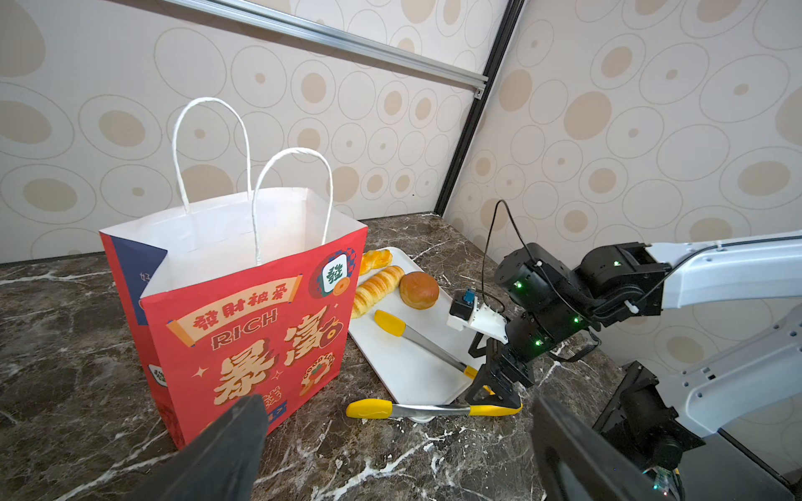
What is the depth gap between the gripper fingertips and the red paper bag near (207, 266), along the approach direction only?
~0.210 m
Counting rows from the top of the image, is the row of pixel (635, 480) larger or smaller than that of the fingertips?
larger
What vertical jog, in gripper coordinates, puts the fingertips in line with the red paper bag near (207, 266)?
down 0.070 m
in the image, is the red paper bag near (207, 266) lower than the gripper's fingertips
no
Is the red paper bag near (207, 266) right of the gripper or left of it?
left
